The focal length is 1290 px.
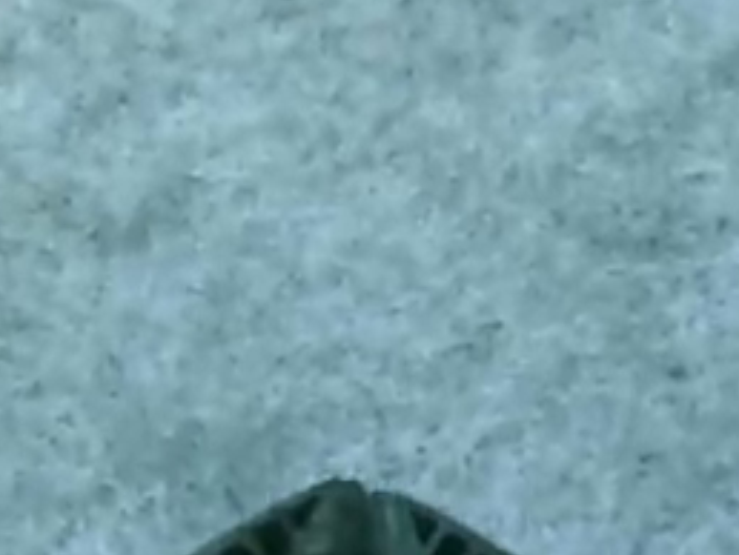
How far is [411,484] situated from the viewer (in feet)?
0.52

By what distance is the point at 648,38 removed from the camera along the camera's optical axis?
0.568ft

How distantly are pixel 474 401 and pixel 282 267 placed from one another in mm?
32

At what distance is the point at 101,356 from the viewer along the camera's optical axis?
0.565 feet

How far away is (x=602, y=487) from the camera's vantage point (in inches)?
6.05

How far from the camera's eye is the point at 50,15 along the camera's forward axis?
195 millimetres

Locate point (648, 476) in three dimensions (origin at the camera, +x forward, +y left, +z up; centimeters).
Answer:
(15.3, -3.3, -2.4)

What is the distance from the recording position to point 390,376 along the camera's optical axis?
16.3 cm

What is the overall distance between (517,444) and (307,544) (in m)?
0.05

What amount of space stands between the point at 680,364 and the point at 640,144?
0.03 metres

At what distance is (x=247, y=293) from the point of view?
0.17 meters

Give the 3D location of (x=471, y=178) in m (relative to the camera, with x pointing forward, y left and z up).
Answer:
(0.171, -0.014, 0.013)

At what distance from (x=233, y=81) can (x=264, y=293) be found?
33mm

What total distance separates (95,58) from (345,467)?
73mm

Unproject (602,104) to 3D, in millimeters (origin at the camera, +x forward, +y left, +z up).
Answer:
(171, -31, 23)

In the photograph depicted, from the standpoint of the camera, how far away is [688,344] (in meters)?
0.16

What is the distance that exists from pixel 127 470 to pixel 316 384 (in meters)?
0.03

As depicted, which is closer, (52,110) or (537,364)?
(537,364)

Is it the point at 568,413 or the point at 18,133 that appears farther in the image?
the point at 18,133

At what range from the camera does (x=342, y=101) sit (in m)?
0.18

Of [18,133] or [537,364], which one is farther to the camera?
[18,133]
